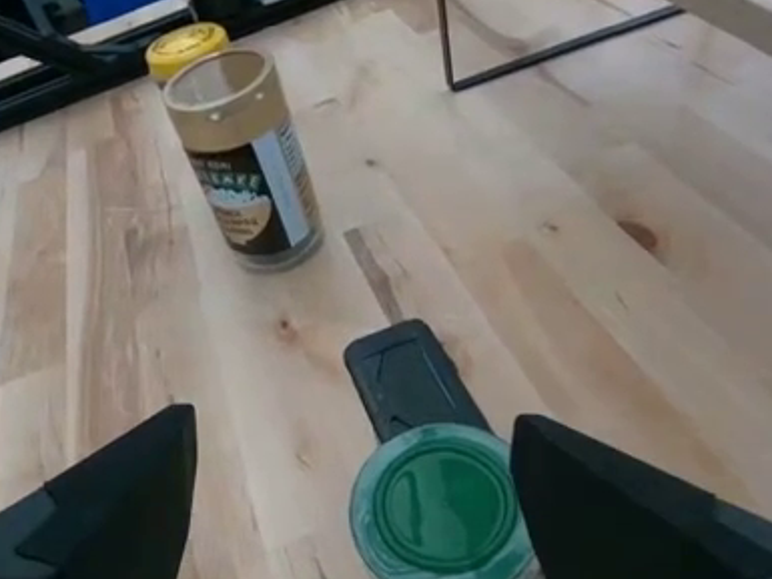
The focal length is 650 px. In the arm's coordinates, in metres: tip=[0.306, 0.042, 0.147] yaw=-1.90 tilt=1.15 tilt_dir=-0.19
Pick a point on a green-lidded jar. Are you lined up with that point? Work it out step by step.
Green-lidded jar: pixel (442, 523)
Going straight down, the gripper lands at: (413, 562)
Gap right in the image ≈ 0.008 m
Gap up in the image ≈ 0.008 m
Image right, in the arm's axes = (cos(yaw), sin(yaw)) = (cos(-1.90), sin(-1.90)) = (-0.323, -0.946)
Image up, in the arm's axes = (-sin(yaw), cos(yaw)) = (0.946, -0.323)
Move = gap right × image right + gap up × image up = 0.008 × (-0.323, -0.946) + 0.008 × (0.946, -0.323) = (0.005, -0.010) m
Target = tip + move = (0.306, 0.042) + (0.005, -0.010) = (0.311, 0.032) m
Distance to move = √(0.005² + (-0.010)²) = 0.011 m
Lined up (within 0.02 m)? 0.011 < 0.02, so yes
